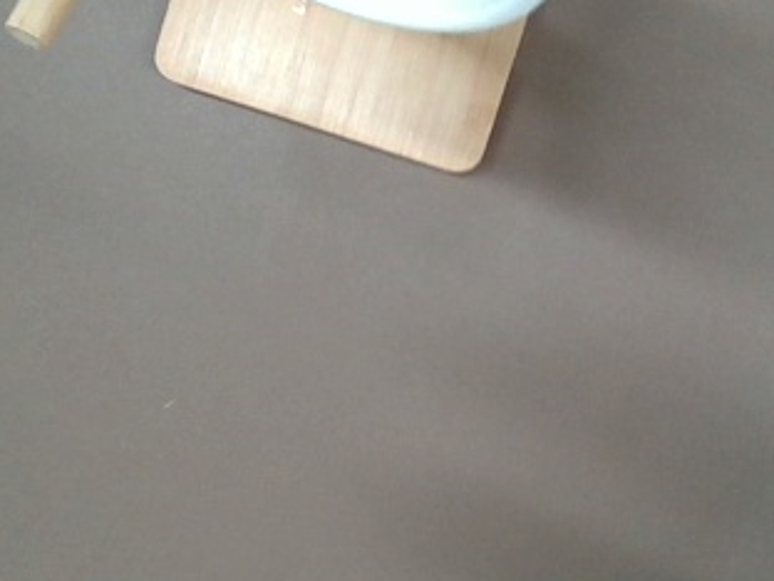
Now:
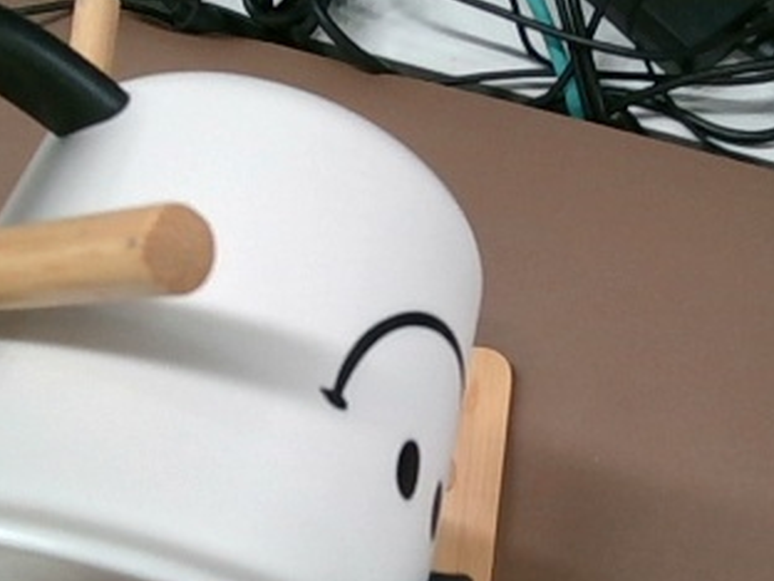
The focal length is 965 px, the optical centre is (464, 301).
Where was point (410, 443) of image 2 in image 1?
moved
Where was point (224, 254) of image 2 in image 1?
out of view
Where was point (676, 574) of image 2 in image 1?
[685, 68]
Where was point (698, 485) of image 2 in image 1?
out of view
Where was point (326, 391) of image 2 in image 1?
out of view
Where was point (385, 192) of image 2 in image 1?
out of view
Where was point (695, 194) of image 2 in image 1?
out of view
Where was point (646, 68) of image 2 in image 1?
out of view
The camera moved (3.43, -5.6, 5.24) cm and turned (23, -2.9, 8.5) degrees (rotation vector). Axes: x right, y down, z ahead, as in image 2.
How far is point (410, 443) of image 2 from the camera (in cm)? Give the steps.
Same point in image 1: it moved, so can't triangulate
Estimated depth ≈ 14.0 cm
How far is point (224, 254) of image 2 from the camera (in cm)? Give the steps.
Same point in image 1: out of view, so can't triangulate
Estimated depth ≈ 13.1 cm
